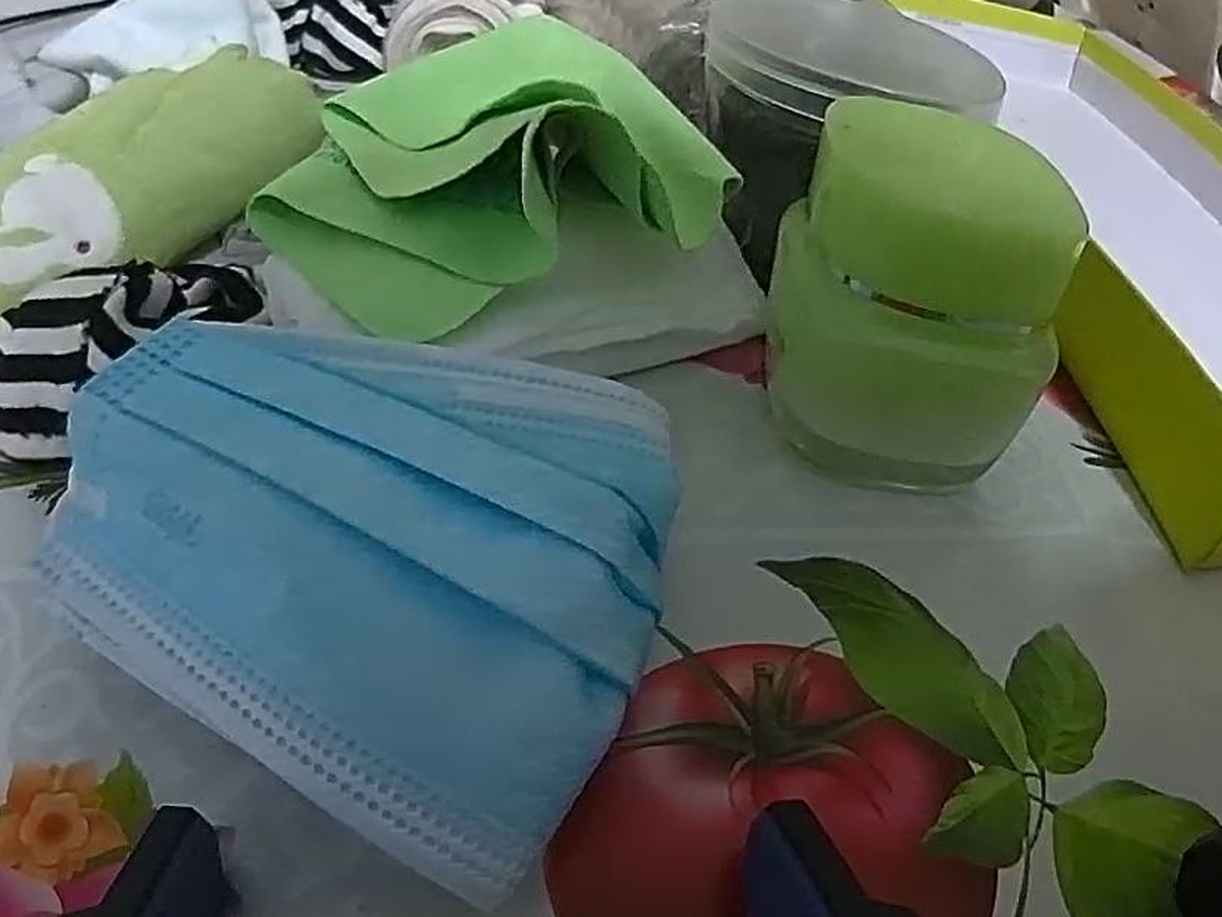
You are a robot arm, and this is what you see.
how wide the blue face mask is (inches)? Best guess: 3.2 inches.
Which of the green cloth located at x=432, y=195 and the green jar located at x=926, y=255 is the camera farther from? Looks like the green cloth.
